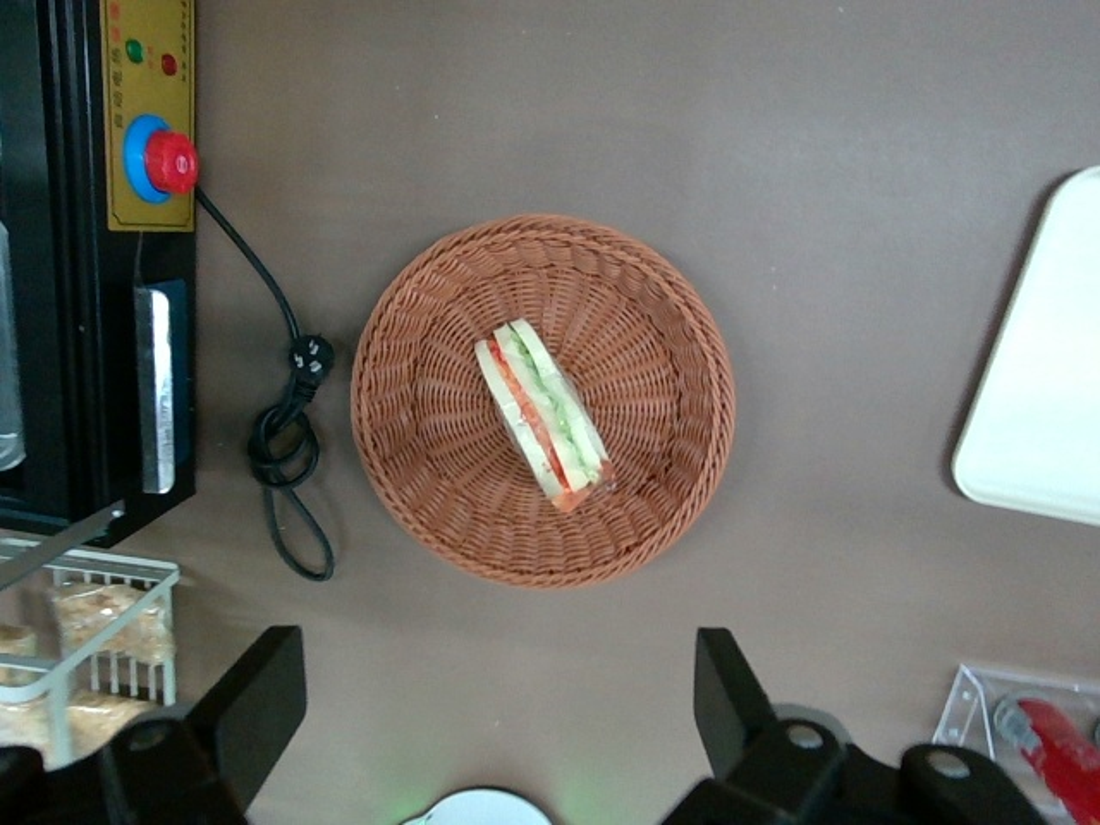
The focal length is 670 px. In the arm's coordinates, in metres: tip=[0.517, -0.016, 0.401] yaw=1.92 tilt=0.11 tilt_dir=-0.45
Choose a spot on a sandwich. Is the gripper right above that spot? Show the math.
Sandwich: at (538, 416)
Where the gripper would land: (569, 387)
Offset right in the image: about -0.021 m
Offset up in the image: about -0.019 m
Image right, in the arm's axes = (cos(yaw), sin(yaw)) = (cos(1.92), sin(1.92)) = (-0.342, 0.940)
Image up, in the arm's axes = (-sin(yaw), cos(yaw)) = (-0.940, -0.342)
Move = offset right * image right + offset up * image up = -0.021 * (-0.342, 0.940) + (-0.019) * (-0.940, -0.342) = (0.025, -0.013) m
Target = tip + move = (0.517, -0.016) + (0.025, -0.013) = (0.542, -0.029) m
Distance to move = sqrt(0.025^2 + (-0.013)^2) = 0.028 m
Lined up (within 0.02 m)? 0.028 >= 0.02, so no
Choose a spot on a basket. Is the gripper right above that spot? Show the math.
Basket: at (432, 430)
Where the gripper would land: (569, 387)
Offset right in the image: about -0.120 m
Offset up in the image: about -0.051 m
Image right, in the arm's axes = (cos(yaw), sin(yaw)) = (cos(1.92), sin(1.92)) = (-0.342, 0.940)
Image up, in the arm's axes = (-sin(yaw), cos(yaw)) = (-0.940, -0.342)
Move = offset right * image right + offset up * image up = -0.120 * (-0.342, 0.940) + (-0.051) * (-0.940, -0.342) = (0.089, -0.095) m
Target = tip + move = (0.517, -0.016) + (0.089, -0.095) = (0.606, -0.111) m
Distance to move = sqrt(0.089^2 + (-0.095)^2) = 0.130 m
Lined up (within 0.02 m)? 0.130 >= 0.02, so no
